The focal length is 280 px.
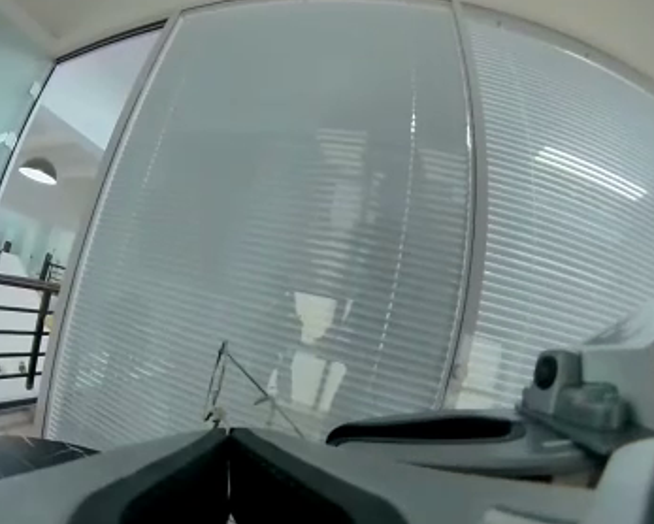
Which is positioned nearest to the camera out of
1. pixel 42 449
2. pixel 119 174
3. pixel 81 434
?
pixel 42 449

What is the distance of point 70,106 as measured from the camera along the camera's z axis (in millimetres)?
1302

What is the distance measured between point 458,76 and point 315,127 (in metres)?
0.490

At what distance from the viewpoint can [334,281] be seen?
2.248ft

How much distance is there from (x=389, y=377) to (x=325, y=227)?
1.255ft

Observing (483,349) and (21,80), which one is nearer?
(483,349)

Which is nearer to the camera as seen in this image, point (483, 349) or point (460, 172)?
point (483, 349)

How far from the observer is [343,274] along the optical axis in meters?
0.690

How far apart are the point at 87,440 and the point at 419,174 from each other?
1.221m

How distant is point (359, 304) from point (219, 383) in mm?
386

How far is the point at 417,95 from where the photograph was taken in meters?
0.817

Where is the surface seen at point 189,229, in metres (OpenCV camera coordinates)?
(-0.369, -0.099, 0.717)

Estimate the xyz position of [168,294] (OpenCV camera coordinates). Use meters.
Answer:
(-0.415, 0.083, 0.670)

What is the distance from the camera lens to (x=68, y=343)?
621 mm

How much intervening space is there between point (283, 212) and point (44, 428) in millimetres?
1069

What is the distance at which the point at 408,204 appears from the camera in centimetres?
73.3

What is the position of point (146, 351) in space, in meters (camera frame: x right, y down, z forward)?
(-0.474, 0.240, 0.629)

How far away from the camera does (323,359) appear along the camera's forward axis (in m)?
0.640

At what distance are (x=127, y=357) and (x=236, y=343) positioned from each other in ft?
1.097

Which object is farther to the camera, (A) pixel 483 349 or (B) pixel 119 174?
(B) pixel 119 174

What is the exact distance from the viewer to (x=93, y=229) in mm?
715

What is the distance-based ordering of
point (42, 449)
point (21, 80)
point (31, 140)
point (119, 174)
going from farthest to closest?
point (31, 140)
point (21, 80)
point (119, 174)
point (42, 449)

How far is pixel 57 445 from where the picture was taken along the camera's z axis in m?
0.401
